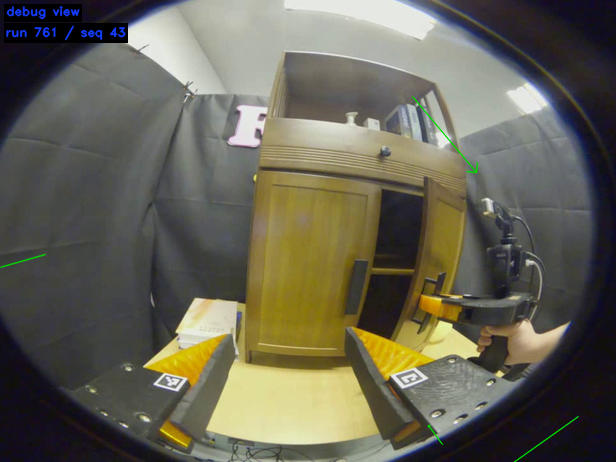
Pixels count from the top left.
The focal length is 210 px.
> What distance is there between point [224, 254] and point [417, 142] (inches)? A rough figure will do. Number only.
38
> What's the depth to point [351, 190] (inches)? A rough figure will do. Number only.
18
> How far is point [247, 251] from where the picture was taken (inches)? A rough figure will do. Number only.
38
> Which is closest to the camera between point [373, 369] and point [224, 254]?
point [373, 369]
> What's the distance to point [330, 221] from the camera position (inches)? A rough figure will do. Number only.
18
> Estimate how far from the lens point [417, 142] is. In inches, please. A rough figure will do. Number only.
18
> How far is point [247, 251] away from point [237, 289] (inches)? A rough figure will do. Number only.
9
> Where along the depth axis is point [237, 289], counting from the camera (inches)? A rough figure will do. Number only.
38
